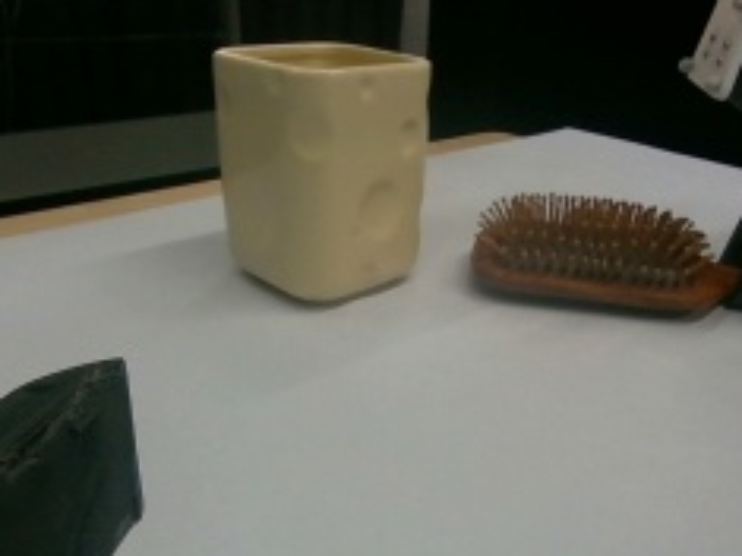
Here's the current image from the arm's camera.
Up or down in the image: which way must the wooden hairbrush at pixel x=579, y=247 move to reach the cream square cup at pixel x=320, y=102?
Up
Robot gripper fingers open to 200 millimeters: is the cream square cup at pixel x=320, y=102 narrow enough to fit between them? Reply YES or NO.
YES
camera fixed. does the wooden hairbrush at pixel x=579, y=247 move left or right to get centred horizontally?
Left
